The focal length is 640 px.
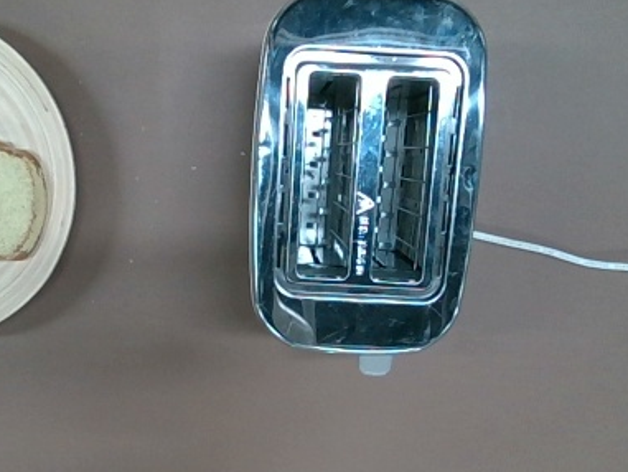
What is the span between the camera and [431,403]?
651 millimetres

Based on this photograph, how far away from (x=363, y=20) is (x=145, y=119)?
26.2cm

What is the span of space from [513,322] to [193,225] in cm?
33.1

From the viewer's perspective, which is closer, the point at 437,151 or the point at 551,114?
the point at 437,151

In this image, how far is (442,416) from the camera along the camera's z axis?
654 mm

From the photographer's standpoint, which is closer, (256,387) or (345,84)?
(345,84)

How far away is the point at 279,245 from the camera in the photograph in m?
0.447

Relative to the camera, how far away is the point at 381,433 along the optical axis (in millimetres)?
652

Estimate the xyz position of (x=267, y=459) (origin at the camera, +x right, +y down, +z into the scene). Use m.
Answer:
(-0.048, 0.232, 0.648)

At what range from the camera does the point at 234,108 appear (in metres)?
0.605

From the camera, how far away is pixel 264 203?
1.444ft

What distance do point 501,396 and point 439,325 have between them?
245 mm

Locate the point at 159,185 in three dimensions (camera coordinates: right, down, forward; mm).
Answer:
(-149, -48, 610)

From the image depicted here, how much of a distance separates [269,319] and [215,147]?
21.9 cm

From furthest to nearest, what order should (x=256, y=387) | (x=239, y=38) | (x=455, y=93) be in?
1. (x=256, y=387)
2. (x=239, y=38)
3. (x=455, y=93)

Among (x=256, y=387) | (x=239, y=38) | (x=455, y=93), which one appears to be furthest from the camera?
(x=256, y=387)

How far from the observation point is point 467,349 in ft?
2.119

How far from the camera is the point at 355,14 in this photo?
426 mm

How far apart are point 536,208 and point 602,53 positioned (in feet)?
0.501

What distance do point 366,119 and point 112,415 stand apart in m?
0.406

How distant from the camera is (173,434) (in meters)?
0.639

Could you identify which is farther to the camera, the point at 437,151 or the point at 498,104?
the point at 498,104

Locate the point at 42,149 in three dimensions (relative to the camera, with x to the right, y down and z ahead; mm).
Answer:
(-247, -79, 569)
